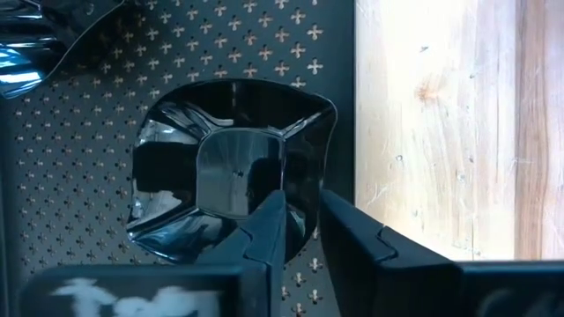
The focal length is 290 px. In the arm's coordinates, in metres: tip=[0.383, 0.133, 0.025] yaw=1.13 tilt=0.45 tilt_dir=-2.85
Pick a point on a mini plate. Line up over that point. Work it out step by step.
Mini plate: at (225, 181)
Where the gripper would land: (322, 193)
Gap right in the image ≈ -0.047 m
Gap up in the image ≈ 0.004 m
Image right, in the arm's axes = (cos(yaw), sin(yaw)) = (cos(1.13), sin(1.13)) = (0.427, 0.904)
Image up, in the arm's axes = (-sin(yaw), cos(yaw)) = (-0.904, 0.427)
Move = gap right * image right + gap up * image up = -0.047 * (0.427, 0.904) + 0.004 * (-0.904, 0.427) = (-0.024, -0.041) m
Goal = tip + move = (0.383, 0.133) + (-0.024, -0.041) = (0.359, 0.092) m
Length of the move = sqrt((-0.024)^2 + (-0.041)^2) = 0.048 m
Lined up already (within 0.02 m)? 0.048 >= 0.02, so no
